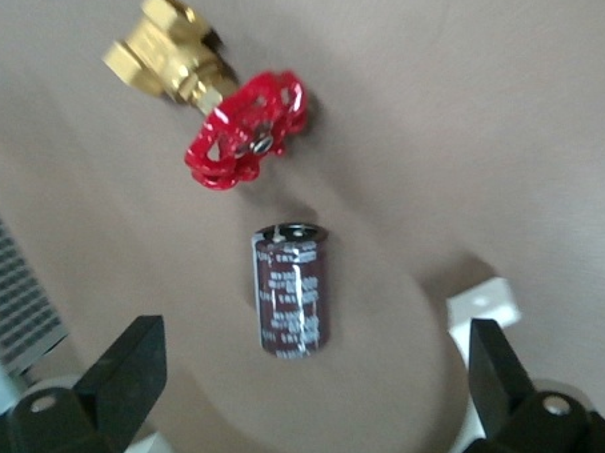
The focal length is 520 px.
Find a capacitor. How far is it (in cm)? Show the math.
Pixel: (289, 288)
Edge pixels: (289, 223), (291, 357)
Size in the image = √((291 - 289)² + (357 - 223)²) = 134 px
Real size ≈ 5.2 cm
Distance from the camera = focal length · real size / size in the image = 520 · 5.2 / 134 = 20.2 cm
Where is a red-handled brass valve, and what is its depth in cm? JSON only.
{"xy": [219, 100], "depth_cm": 18.4}
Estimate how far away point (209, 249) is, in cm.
22.6
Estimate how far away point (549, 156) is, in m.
0.207
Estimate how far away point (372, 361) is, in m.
0.229
